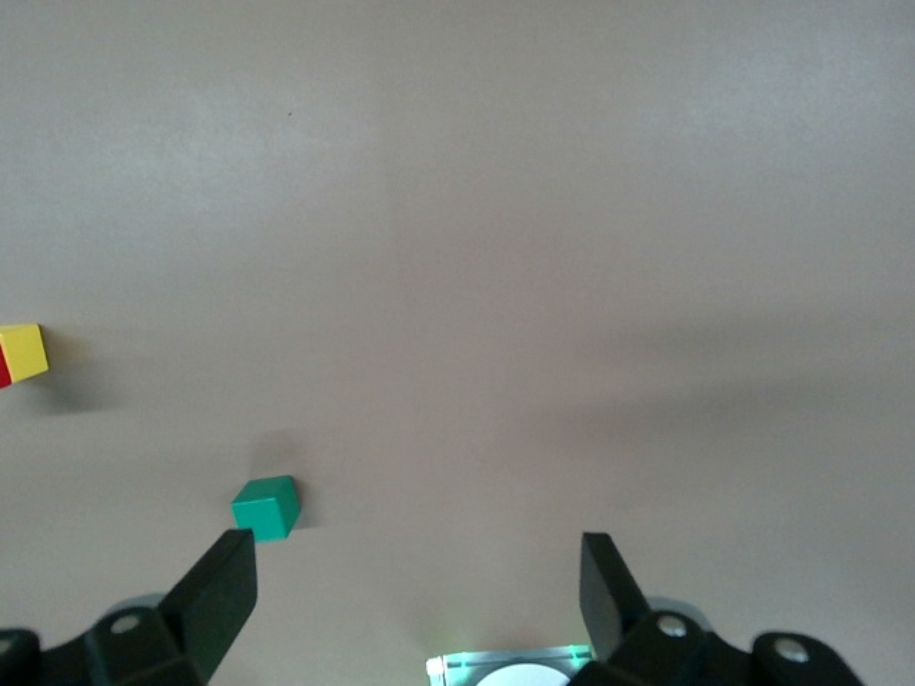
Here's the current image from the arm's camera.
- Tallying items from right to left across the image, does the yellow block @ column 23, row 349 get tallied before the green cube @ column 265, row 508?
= no
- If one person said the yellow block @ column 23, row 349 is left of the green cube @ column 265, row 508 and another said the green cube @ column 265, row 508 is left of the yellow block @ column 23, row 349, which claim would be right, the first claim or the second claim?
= the first claim
